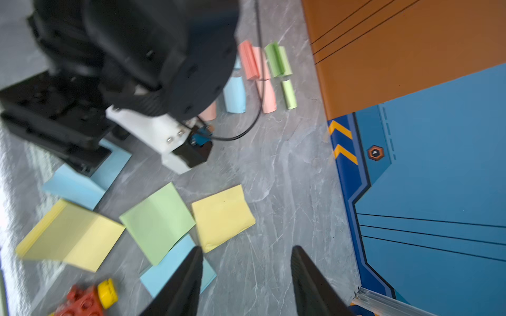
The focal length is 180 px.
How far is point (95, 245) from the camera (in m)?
0.218
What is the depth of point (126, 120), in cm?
15.9
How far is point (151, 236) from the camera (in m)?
0.245
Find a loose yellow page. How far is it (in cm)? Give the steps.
Pixel: (223, 216)
Opposite edges: (196, 229), (249, 207)
Apparent span = √((249 − 196)² + (229 − 207)²) = 57 px
Physical span ≈ 10.5 cm
Depth = focal length × physical span / apparent span = 180 × 10.5 / 57 = 33.2 cm
